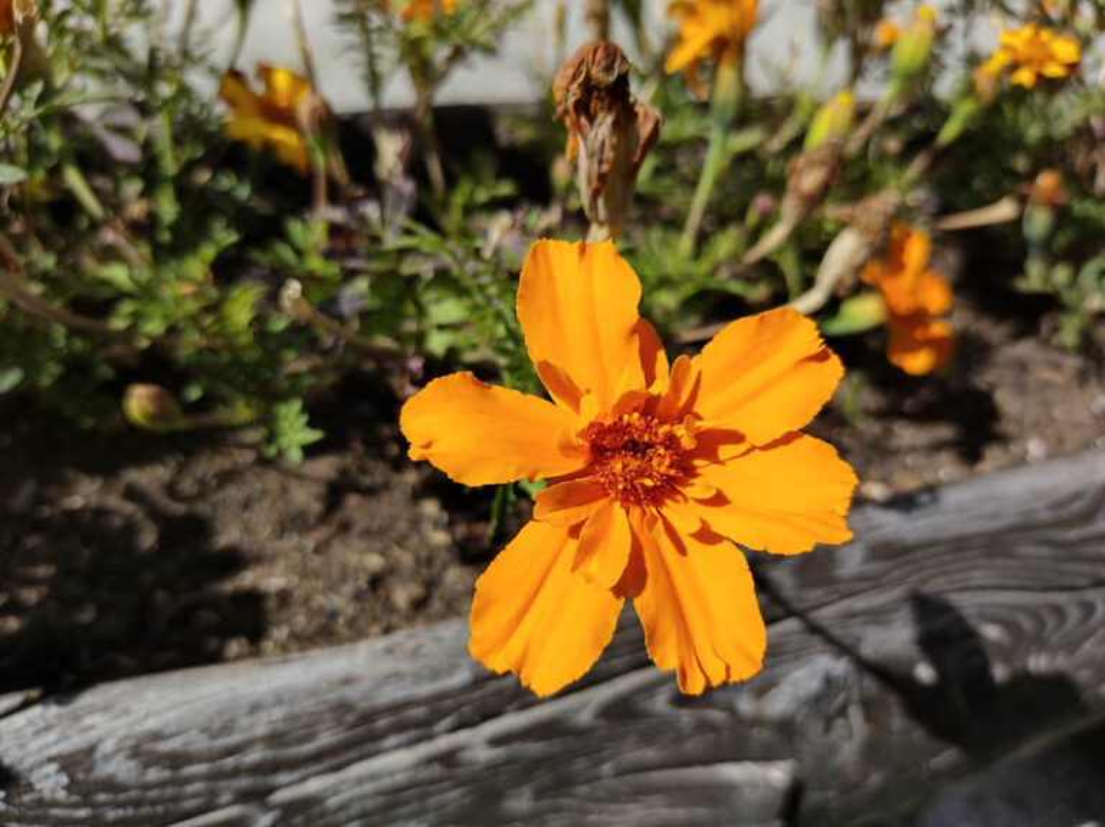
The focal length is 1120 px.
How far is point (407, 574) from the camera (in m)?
0.20
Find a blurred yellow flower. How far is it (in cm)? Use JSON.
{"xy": [912, 302], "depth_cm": 20.4}
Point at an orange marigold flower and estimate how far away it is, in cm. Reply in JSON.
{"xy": [638, 475], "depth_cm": 13.2}
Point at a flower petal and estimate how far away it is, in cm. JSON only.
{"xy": [487, 432], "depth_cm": 12.5}
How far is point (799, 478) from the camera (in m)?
0.13
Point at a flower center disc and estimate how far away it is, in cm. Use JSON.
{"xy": [638, 458], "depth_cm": 13.3}
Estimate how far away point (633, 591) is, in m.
0.13
